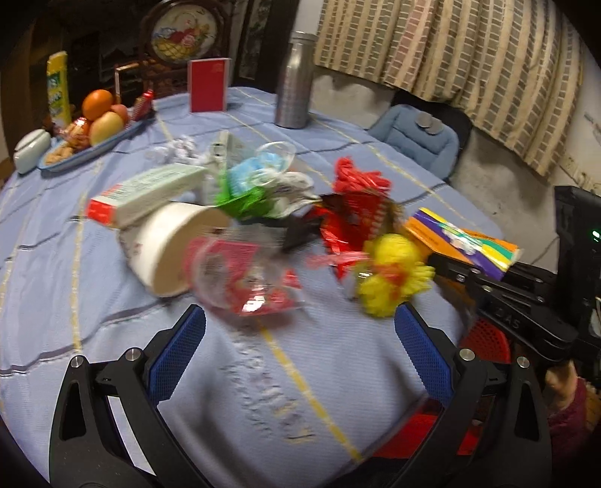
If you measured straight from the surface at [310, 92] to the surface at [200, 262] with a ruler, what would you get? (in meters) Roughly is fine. Around 0.42 meters.
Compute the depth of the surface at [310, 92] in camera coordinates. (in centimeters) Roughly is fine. 40 centimeters from the camera.
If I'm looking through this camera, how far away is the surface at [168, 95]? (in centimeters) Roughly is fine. Maybe 50 centimeters.
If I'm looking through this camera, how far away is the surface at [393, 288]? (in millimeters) Depth: 150 millimeters.
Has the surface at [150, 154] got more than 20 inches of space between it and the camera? no
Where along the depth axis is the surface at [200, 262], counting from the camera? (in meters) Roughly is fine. Somewhere near 0.13 meters.
